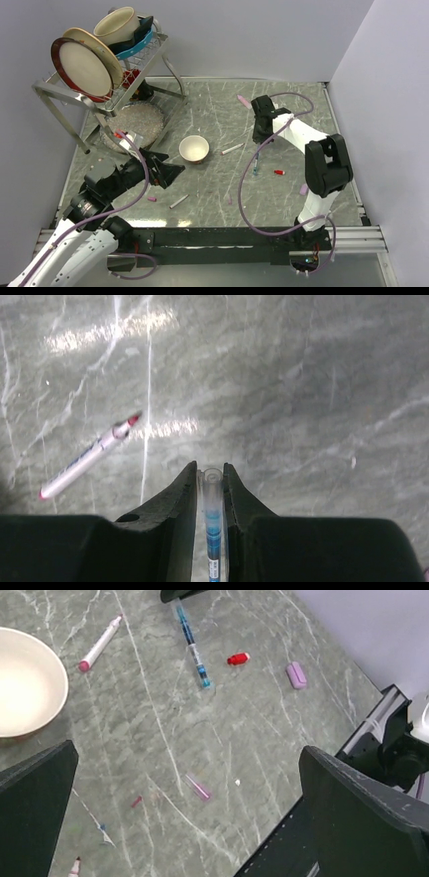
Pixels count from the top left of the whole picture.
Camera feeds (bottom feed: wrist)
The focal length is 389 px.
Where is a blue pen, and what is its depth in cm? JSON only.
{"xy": [193, 649], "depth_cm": 55.7}
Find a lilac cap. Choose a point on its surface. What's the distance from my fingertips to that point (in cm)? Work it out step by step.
Where the fingertips would meet: at (187, 753), depth ≈ 14.9 cm
Lilac cap: at (295, 674), depth ≈ 63.8 cm
Forward = object depth - fingertip depth = 63.8 - 14.9 = 48.9 cm
Right of the fingertips ≈ 15.9 cm
Down from the fingertips ≈ -7.0 cm
Distance = sqrt(forward^2 + right^2 + down^2) = sqrt(48.9^2 + 15.9^2 + (-7.0)^2) = 51.9 cm
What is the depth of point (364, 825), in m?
0.089
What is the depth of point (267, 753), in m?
0.539
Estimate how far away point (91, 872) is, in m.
0.360
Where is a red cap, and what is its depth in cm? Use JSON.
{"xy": [237, 658], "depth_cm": 58.9}
